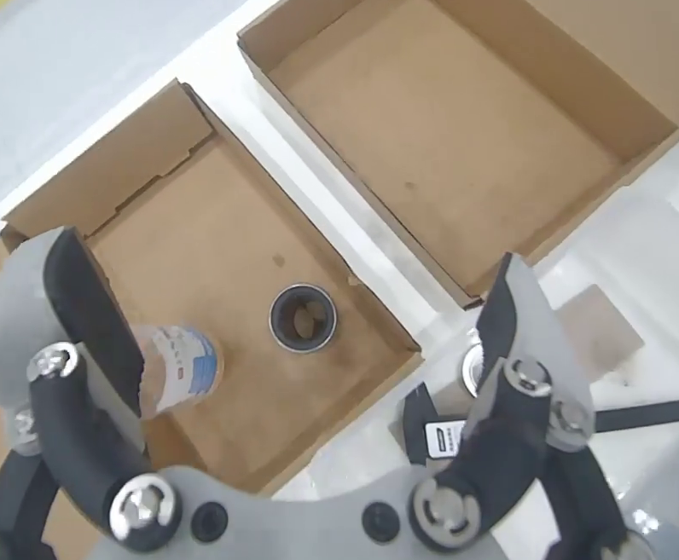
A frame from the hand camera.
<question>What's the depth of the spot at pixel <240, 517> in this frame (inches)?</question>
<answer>The distance between the lens and the spot at pixel <240, 517> is 2.5 in.</answer>
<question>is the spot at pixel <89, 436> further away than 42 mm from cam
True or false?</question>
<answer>True</answer>
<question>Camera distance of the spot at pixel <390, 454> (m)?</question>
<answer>The camera sees the spot at pixel <390, 454> at a depth of 0.354 m.</answer>
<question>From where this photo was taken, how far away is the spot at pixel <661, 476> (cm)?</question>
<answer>In camera coordinates, the spot at pixel <661, 476> has a depth of 34.0 cm.</answer>
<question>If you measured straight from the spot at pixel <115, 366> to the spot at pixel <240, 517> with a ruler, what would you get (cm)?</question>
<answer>The segment joining the spot at pixel <115, 366> and the spot at pixel <240, 517> has a length of 6.3 cm.</answer>
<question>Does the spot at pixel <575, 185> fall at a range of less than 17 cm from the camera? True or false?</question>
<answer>False</answer>
